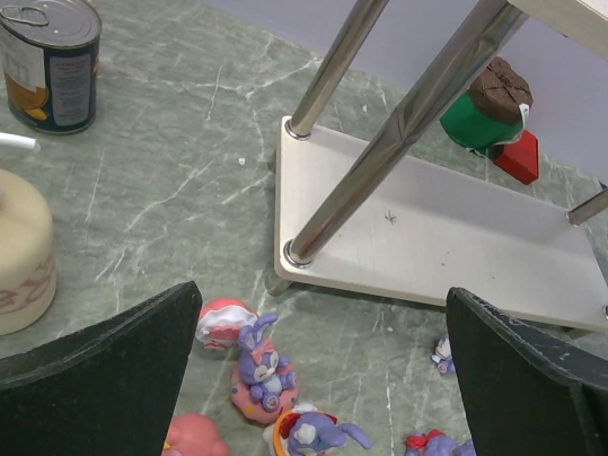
Query: need to line the fingers up with the beige pump bottle, which way, left or right?
Result: left
Query: Which way should I jog the tool to line it up with the pink toy at (195, 449), left or right?
Result: left
Query: What's the distance from my viewpoint to the beige pump bottle? A rough figure will do.
Result: 264 millimeters
